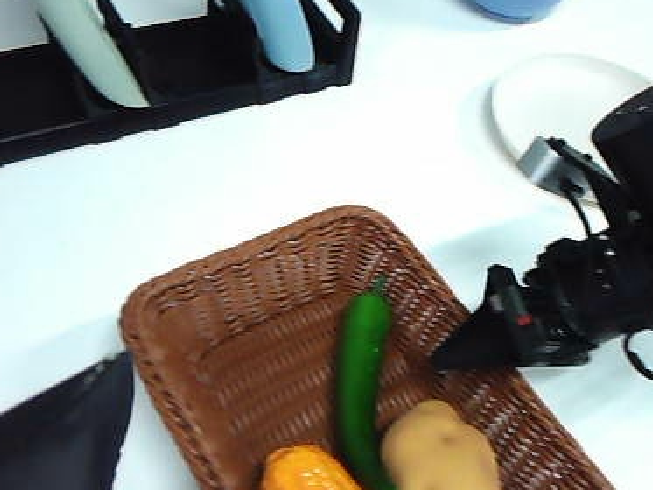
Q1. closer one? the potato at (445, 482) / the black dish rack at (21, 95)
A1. Looks like the potato.

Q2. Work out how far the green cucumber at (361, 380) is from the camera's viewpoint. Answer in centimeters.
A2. Approximately 51.4 centimeters.

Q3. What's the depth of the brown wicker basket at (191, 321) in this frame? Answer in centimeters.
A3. Somewhere near 53.6 centimeters.

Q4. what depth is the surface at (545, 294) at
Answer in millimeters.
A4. I'd estimate 443 millimeters.

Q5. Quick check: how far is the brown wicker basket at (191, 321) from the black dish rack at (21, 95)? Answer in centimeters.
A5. ~27.3 centimeters

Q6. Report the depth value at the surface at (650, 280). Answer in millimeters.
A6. It's 407 millimeters away.

